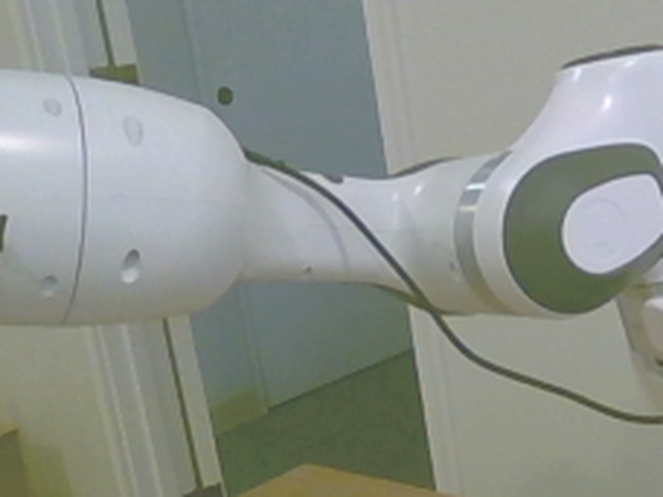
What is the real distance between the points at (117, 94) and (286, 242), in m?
0.164
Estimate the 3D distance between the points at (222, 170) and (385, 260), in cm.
19.1
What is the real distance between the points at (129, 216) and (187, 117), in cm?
5.4
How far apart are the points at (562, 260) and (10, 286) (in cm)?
26.4
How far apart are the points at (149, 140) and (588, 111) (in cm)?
24.8
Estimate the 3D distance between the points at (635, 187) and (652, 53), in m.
0.084
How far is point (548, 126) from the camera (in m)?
0.617
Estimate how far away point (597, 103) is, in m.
0.620
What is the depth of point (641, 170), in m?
0.602
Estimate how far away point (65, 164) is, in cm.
44.8
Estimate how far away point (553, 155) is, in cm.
59.5
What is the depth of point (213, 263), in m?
0.494
